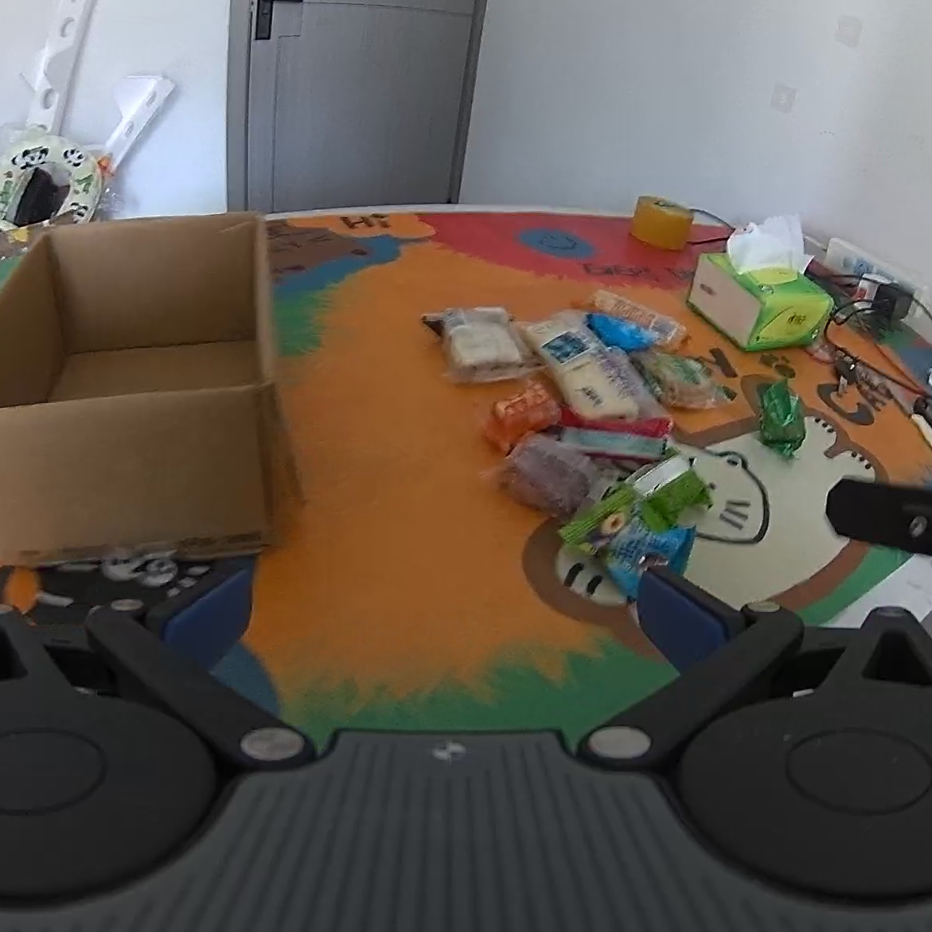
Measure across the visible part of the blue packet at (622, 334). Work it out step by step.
Actual span ~ 5.5 cm
Opposite edges: (587, 323), (654, 345)
Span in pixels = sqrt((654 - 587)**2 + (345 - 323)**2) = 71 px
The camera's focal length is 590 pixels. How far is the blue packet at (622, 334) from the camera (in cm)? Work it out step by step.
Distance = focal length * actual span / span in pixels = 590 * 5.5 / 71 = 45.7 cm
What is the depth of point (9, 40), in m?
1.123
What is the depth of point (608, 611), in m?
0.270
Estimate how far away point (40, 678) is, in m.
0.062
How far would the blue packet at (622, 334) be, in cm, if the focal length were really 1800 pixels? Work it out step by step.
Distance = focal length * actual span / span in pixels = 1800 * 5.5 / 71 = 139.4 cm
